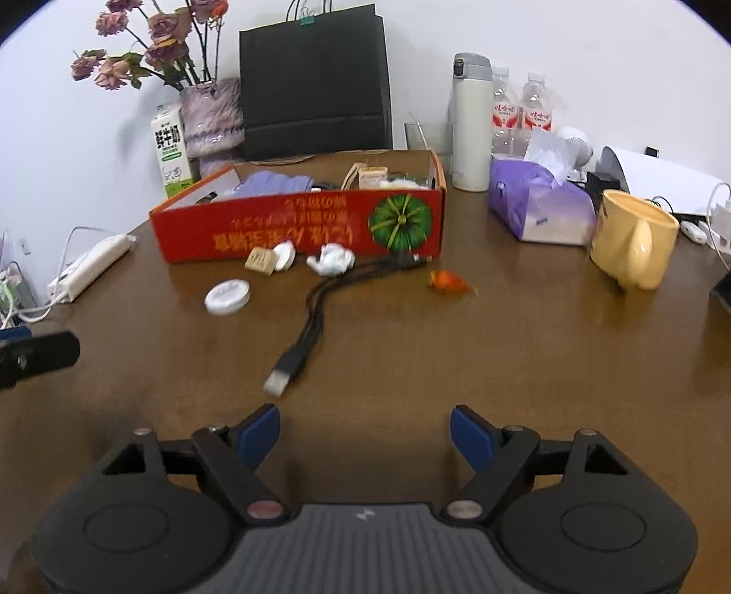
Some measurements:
Of point x=175, y=259 and point x=225, y=384, which lies nearer to the camera? Answer in JSON.
Answer: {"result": "point x=225, y=384"}
Could you estimate how far point x=285, y=360 is from the camera? Measure in cm. Answer in JSON.
Answer: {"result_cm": 20.6}
Point x=622, y=324 or point x=117, y=145, which one's closer? Answer in JSON.
Answer: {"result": "point x=622, y=324"}
Give me the direct distance from point x=285, y=360 to point x=122, y=214. Measure in cm. Answer in JSON.
Answer: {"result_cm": 91.5}
